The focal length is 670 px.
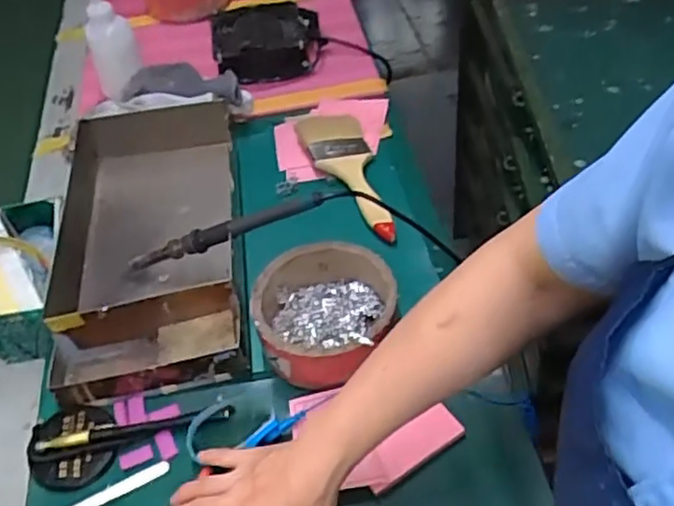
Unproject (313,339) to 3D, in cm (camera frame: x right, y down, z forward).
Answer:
(-2.0, 7.6, 58.8)

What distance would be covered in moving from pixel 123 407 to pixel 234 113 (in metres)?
0.372

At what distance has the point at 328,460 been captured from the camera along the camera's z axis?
1.419 ft

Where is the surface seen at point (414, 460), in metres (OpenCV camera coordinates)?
(0.059, 0.158, 0.513)

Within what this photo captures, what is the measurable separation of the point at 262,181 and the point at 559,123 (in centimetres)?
40.0

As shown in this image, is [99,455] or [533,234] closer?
[533,234]

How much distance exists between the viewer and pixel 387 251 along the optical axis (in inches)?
26.31

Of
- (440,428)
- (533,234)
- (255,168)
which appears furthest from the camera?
(255,168)

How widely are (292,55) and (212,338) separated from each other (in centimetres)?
44.4

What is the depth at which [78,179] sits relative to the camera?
80.1cm

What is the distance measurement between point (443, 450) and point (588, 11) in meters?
0.825

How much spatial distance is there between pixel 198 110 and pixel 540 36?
576 millimetres

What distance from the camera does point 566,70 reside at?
0.953m

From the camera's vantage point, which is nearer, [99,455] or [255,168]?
[99,455]

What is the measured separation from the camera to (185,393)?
0.577 meters

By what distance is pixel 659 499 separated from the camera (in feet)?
0.819

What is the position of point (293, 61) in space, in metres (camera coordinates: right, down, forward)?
(-0.057, -0.249, 0.874)

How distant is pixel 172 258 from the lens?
636 millimetres

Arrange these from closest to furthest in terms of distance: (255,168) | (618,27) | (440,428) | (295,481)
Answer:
(295,481), (440,428), (255,168), (618,27)

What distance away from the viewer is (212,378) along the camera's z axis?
574 mm

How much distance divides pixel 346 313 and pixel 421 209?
0.937m

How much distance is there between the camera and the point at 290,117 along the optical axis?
32.15 inches

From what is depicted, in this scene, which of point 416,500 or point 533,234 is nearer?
point 533,234
